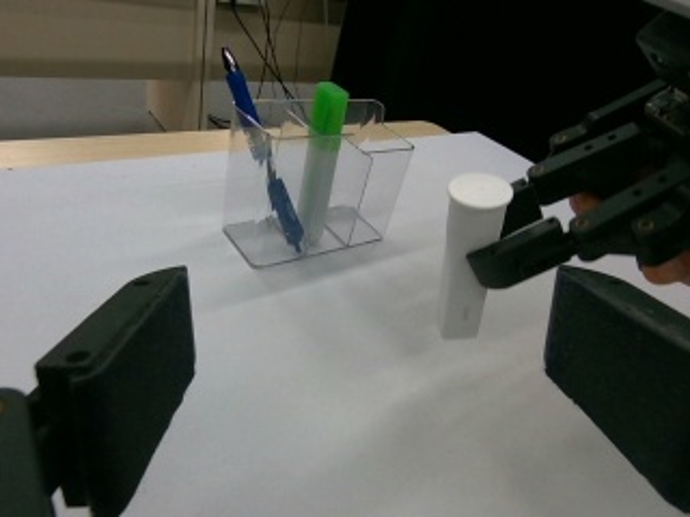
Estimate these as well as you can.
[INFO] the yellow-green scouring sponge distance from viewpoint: yellow-green scouring sponge not found
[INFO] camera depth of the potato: no potato in view
